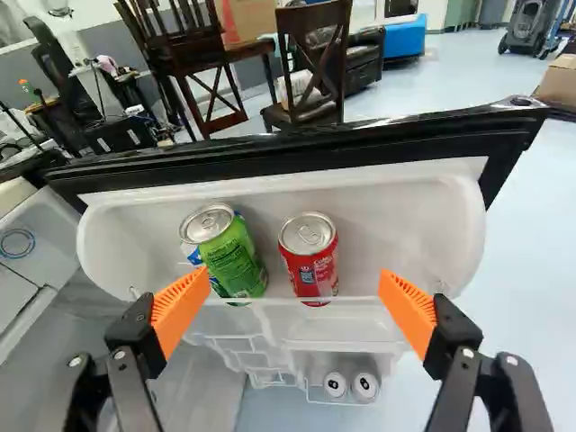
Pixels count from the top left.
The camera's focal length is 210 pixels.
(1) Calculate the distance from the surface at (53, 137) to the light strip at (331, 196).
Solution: Not in view.
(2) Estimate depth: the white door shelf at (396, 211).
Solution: About 8.6 in.
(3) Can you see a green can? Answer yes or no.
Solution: Yes.
